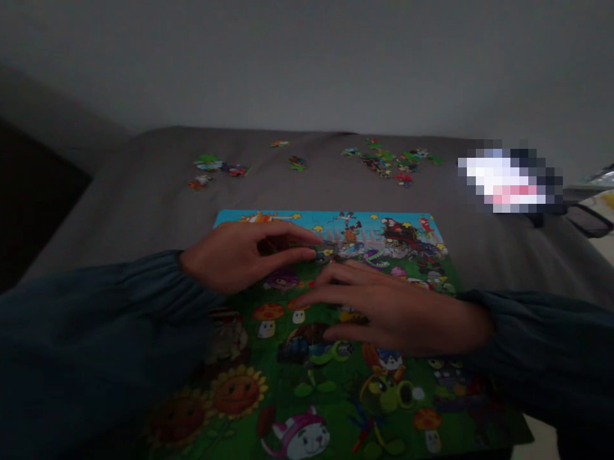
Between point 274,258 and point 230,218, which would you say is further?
point 230,218

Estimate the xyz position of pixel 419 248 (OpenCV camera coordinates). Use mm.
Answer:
(148, 33, 252)

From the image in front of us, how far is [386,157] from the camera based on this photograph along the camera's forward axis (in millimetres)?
360

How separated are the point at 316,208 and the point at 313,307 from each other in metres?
0.169

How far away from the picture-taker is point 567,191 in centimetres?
71.3

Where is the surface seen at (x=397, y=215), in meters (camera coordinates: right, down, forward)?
(0.132, -0.028, 0.284)

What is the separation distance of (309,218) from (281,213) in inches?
1.55

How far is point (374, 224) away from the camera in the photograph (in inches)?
10.81

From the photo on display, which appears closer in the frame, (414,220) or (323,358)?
(323,358)

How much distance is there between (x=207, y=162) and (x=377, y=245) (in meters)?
0.302

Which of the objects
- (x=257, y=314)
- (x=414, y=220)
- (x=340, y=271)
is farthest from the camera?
(x=414, y=220)

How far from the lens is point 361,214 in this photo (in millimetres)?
285

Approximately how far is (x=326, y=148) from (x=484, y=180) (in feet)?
0.916

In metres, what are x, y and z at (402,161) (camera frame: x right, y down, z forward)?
(0.175, -0.168, 0.356)

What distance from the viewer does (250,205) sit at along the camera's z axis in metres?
0.294

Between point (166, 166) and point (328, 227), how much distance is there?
272 millimetres

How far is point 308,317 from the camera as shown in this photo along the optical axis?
0.207 metres

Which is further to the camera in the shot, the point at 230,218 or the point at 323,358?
the point at 230,218

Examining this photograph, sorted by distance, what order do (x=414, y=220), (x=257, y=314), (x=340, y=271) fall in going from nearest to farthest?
(x=340, y=271)
(x=257, y=314)
(x=414, y=220)

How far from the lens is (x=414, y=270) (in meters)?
0.233

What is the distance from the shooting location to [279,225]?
0.595ft

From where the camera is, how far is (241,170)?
0.328 m

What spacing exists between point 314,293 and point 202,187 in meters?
0.254
